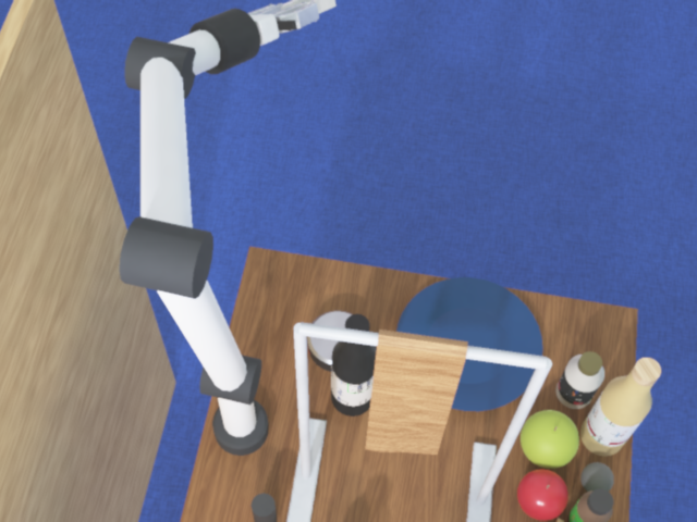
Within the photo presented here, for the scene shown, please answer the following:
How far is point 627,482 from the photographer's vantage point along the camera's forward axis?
1407 mm

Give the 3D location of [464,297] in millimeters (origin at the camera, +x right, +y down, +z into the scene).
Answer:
(170, 53, 1526)

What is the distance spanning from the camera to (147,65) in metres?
1.091

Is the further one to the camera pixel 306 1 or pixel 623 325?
pixel 623 325

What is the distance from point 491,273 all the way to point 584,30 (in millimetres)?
758

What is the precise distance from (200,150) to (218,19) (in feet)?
4.243

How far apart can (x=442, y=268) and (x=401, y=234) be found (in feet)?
0.406

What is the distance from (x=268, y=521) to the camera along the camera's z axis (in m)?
1.324

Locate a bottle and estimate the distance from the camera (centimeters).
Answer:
[592, 507], 128.6 centimeters

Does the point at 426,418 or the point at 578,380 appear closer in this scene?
the point at 426,418

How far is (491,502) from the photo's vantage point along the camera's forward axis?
4.522 feet

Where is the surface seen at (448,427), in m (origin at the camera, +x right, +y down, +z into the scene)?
(0.137, 0.231, 1.438)

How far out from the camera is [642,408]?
1291 mm

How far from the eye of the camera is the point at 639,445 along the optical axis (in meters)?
2.117

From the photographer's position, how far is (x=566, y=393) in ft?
4.685

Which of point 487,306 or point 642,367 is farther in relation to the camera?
point 487,306

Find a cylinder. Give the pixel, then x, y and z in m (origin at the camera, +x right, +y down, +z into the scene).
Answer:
(264,508), at (-0.106, 0.310, 1.305)

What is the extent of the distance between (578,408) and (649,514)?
0.714 m

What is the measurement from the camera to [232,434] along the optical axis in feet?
4.549
